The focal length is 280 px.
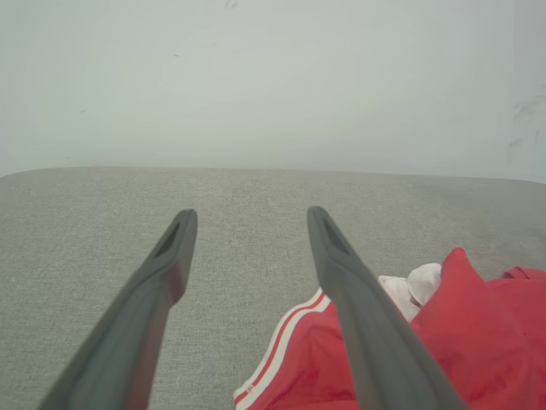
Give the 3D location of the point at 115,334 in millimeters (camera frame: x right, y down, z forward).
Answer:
(-34, 28, 59)

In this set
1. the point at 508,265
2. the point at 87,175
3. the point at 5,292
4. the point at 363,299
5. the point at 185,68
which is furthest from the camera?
the point at 185,68

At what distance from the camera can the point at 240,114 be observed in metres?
0.609

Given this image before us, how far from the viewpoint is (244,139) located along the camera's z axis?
642 mm

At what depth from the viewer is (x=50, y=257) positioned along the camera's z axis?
0.277 m

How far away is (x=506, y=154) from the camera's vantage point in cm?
73.2

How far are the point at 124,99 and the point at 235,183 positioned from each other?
13.66 inches

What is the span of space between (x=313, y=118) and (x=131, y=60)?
15.66 inches

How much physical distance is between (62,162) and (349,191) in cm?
65.6

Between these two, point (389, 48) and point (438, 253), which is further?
point (389, 48)

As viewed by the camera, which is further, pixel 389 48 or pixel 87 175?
pixel 389 48

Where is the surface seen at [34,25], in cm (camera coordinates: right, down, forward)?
(-45.0, -33.8, 47.6)

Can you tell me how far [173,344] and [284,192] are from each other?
0.256m

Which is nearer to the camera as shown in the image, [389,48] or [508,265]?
[508,265]

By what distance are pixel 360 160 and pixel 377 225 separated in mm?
377

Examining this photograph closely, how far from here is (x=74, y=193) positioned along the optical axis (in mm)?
380

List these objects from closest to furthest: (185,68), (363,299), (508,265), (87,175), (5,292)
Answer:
1. (363,299)
2. (5,292)
3. (508,265)
4. (87,175)
5. (185,68)

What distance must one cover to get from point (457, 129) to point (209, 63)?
0.608 metres

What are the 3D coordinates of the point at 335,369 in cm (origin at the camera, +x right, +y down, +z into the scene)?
(4.2, 11.2, 19.0)

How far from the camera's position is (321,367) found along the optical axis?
19.1cm

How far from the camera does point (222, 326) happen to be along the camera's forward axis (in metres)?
0.232

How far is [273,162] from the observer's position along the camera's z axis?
2.237 ft

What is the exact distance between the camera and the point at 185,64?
543mm
